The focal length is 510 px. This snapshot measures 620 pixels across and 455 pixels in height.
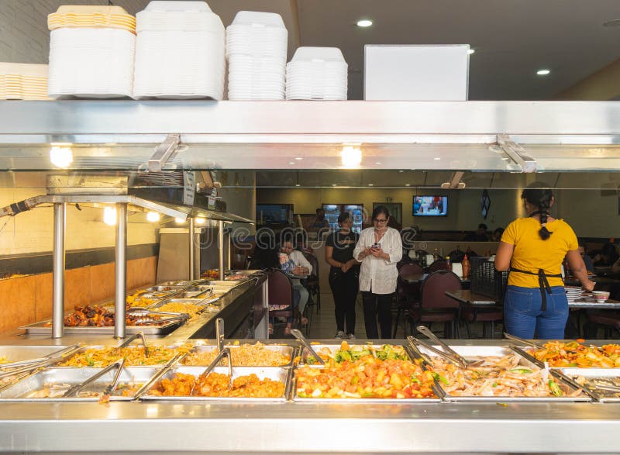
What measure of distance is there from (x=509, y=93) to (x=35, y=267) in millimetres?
8272

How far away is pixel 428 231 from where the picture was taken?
15391 mm

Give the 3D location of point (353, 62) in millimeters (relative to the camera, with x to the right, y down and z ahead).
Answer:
(632, -2425, 7422)

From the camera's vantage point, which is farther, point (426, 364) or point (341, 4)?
point (341, 4)

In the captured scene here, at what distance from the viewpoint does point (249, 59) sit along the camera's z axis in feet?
5.70

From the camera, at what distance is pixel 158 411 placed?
1.46 metres

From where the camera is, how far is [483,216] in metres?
15.4

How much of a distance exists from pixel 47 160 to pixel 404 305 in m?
5.26

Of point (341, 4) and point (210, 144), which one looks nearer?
point (210, 144)

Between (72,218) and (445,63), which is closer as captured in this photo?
(445,63)

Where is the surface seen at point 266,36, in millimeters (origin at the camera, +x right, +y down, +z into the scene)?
(-146, -650, 1717)

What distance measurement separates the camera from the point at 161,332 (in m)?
2.67

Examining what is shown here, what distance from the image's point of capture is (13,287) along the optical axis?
2699mm

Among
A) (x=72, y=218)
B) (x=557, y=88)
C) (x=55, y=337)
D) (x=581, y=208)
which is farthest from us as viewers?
(x=581, y=208)

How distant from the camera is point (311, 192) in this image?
15.0m

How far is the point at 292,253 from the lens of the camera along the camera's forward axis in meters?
7.08

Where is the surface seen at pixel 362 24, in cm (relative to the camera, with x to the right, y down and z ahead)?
(63, -245, 609)

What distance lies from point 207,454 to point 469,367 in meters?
1.05

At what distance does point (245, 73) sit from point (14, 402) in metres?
1.29

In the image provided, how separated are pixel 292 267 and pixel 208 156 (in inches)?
203

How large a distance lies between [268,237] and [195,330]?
10014mm

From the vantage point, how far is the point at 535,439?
4.60 feet

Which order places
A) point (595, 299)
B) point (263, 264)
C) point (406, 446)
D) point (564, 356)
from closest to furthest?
point (406, 446) → point (564, 356) → point (595, 299) → point (263, 264)
